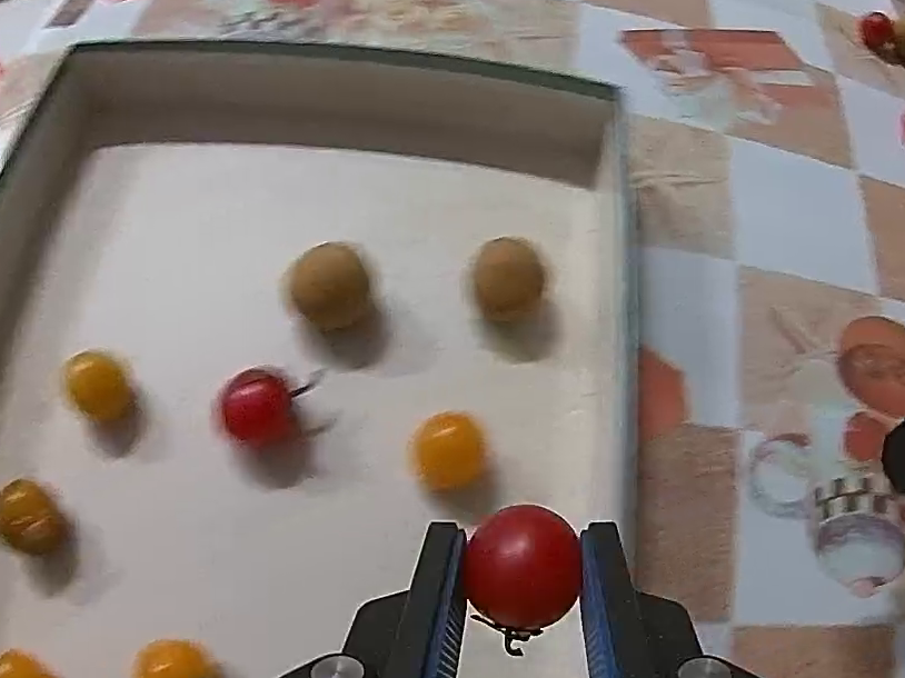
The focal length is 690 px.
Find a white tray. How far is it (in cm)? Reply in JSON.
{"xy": [149, 207], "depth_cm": 21.1}
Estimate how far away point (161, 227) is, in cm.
20.9
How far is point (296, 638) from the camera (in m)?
0.170
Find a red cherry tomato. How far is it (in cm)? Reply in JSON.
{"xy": [519, 568], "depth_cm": 11.0}
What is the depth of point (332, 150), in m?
0.230
